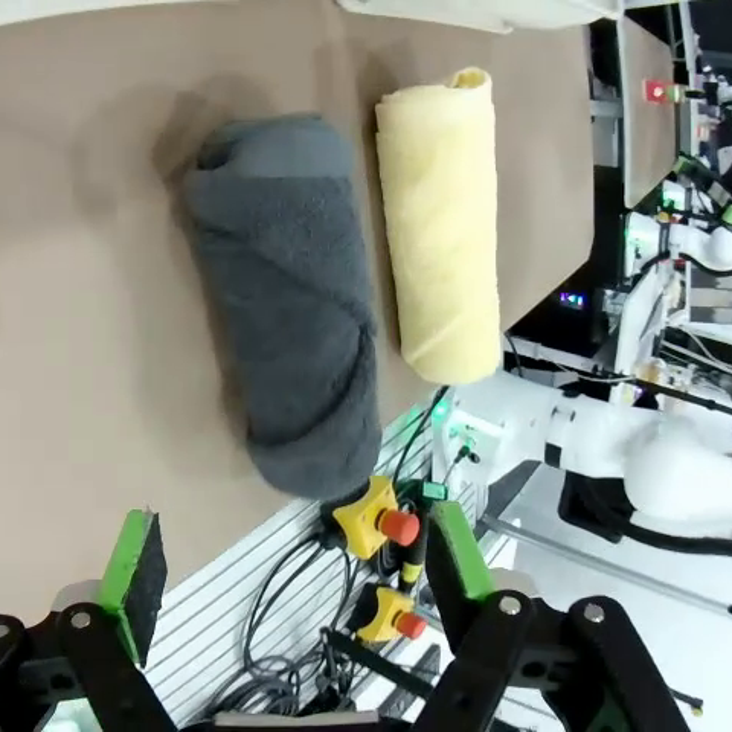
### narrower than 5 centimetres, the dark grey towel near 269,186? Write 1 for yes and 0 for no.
0

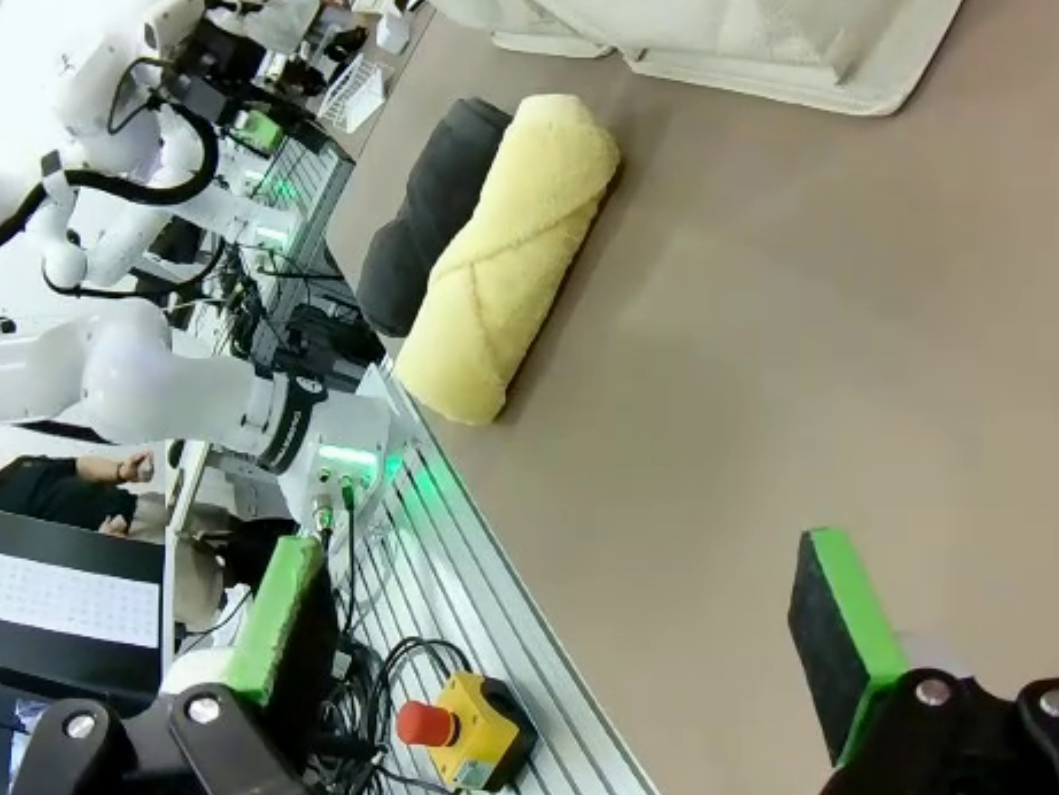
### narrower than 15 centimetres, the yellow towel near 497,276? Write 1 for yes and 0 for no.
1

